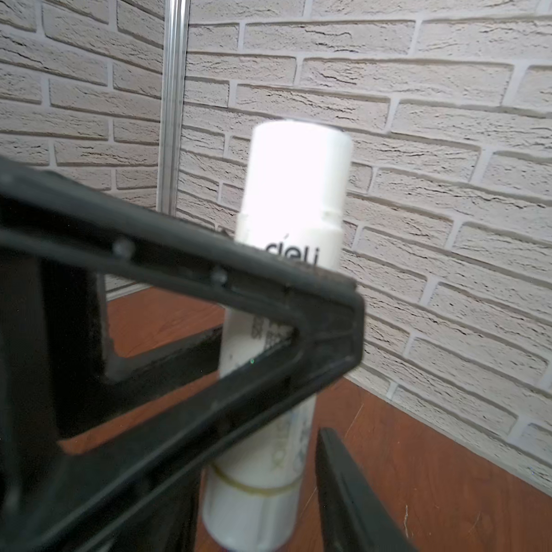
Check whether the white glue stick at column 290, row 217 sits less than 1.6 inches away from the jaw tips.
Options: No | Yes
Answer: No
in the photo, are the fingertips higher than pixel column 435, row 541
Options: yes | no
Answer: yes
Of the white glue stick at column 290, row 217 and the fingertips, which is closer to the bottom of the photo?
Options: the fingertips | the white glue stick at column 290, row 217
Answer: the fingertips
